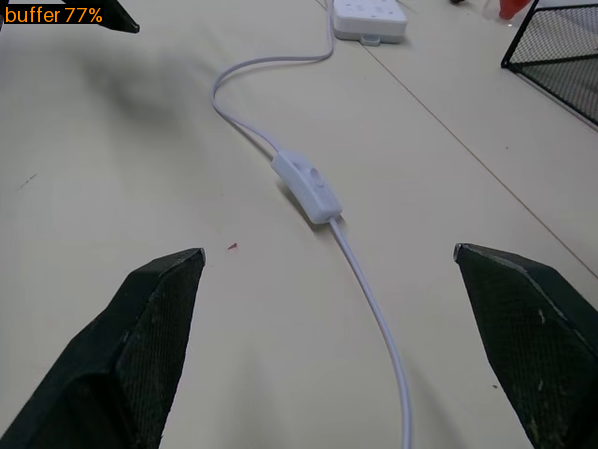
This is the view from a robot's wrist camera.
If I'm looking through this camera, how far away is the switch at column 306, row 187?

238 mm

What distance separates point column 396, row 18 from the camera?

440 mm

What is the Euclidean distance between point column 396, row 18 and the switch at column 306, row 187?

323 mm

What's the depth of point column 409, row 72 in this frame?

418 mm

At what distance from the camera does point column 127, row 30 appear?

259 mm

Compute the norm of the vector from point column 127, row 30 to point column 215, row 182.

124 mm

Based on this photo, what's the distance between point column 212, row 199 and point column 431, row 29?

432 mm

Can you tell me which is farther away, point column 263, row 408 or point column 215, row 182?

point column 215, row 182

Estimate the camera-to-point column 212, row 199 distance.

255 mm

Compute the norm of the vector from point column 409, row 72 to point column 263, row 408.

387 mm

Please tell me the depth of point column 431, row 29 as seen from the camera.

505 mm

